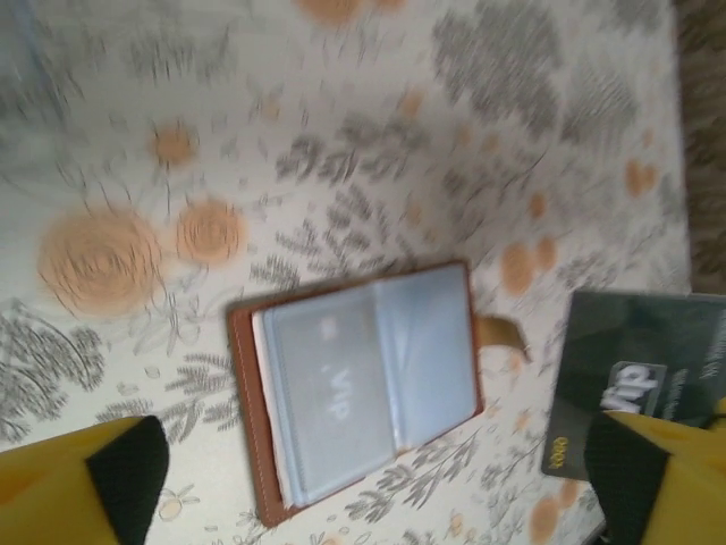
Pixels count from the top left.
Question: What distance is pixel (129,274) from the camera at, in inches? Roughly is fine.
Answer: 7

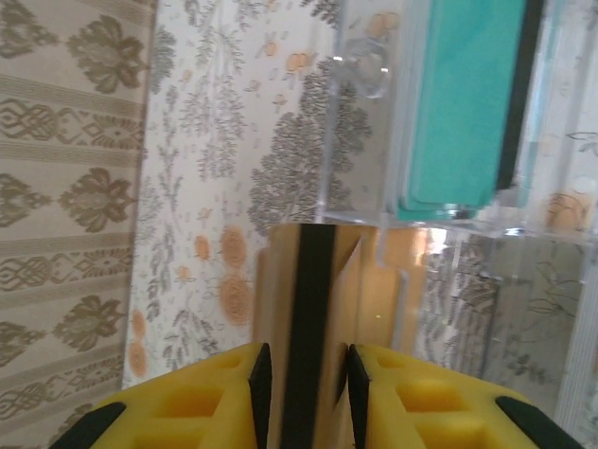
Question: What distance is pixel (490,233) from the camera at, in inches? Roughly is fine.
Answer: 7

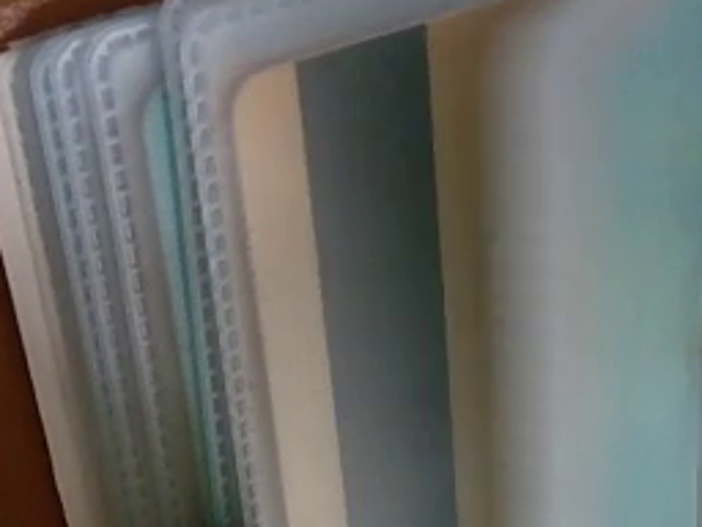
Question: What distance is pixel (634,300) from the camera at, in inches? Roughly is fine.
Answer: 4

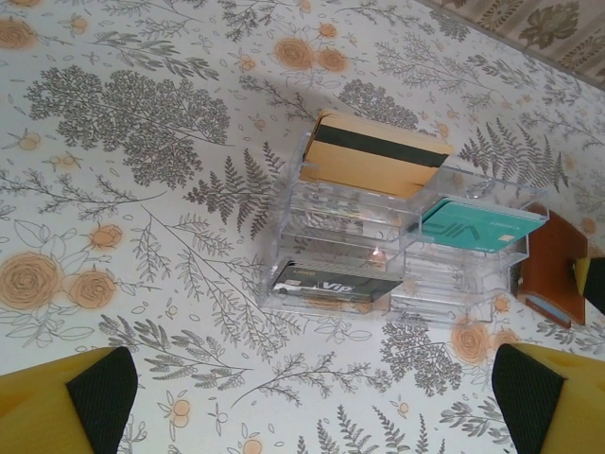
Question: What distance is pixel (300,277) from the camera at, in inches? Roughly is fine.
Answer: 10

